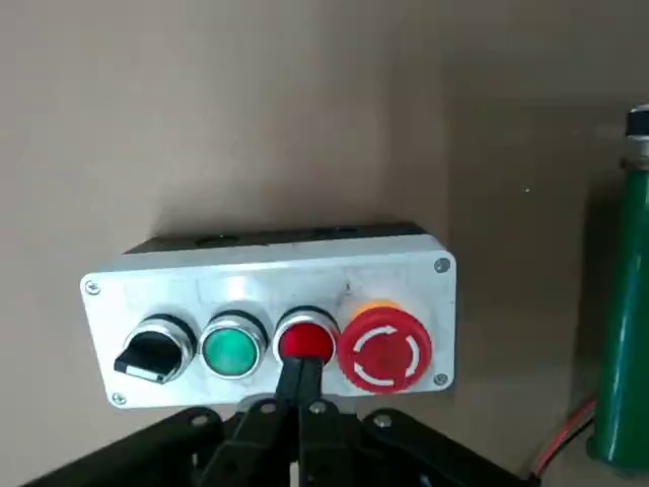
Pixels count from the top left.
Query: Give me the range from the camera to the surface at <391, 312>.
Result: 6.3 inches
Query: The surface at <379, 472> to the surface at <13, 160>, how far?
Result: 10.1 inches
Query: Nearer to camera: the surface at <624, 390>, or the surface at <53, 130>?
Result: the surface at <624, 390>
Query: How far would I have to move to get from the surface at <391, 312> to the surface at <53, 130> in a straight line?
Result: 8.4 inches
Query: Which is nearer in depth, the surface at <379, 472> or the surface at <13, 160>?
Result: the surface at <379, 472>
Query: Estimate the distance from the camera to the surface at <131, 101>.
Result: 8.6 inches
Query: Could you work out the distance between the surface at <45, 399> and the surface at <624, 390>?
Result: 13.9 inches
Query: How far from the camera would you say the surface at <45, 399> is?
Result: 10.6 inches
